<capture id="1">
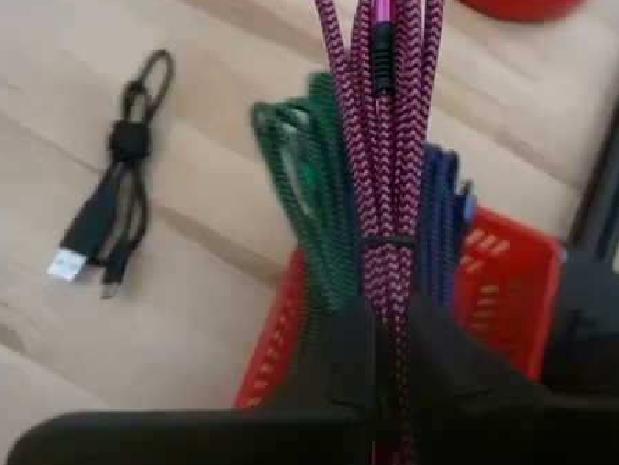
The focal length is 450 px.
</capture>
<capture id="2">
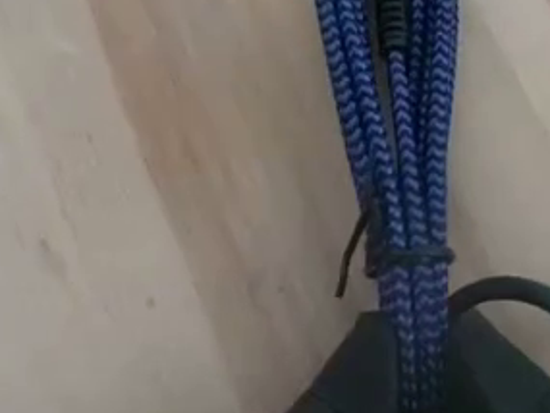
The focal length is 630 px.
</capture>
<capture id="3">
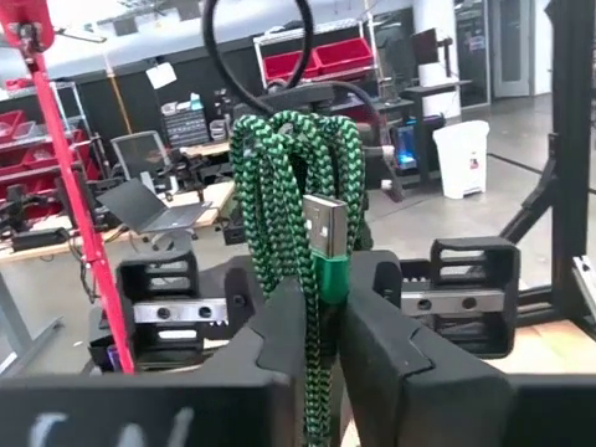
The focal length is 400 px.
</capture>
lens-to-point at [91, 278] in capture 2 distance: 12.0 cm
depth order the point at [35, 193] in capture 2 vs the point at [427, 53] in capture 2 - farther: the point at [35, 193] in capture 2
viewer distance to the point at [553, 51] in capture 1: 30.1 cm
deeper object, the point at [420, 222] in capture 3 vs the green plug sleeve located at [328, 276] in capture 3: the point at [420, 222] in capture 3
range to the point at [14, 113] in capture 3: 438.2 cm
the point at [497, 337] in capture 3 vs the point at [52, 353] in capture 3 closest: the point at [497, 337] in capture 3
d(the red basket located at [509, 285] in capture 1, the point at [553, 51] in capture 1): 18.1 cm
